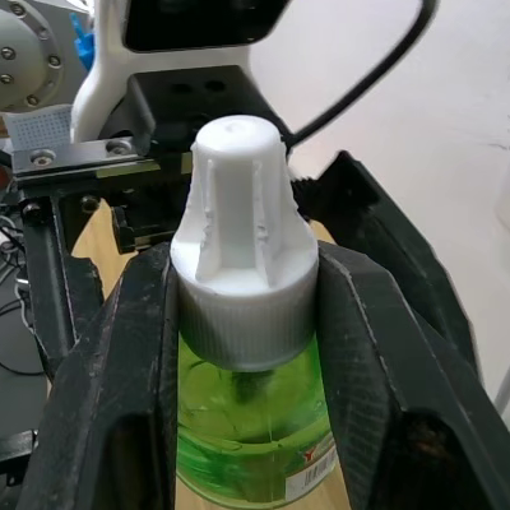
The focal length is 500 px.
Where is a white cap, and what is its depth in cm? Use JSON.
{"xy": [242, 250], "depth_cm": 8.2}
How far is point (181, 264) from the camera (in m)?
0.09
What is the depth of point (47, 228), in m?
0.12
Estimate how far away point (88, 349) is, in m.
0.07
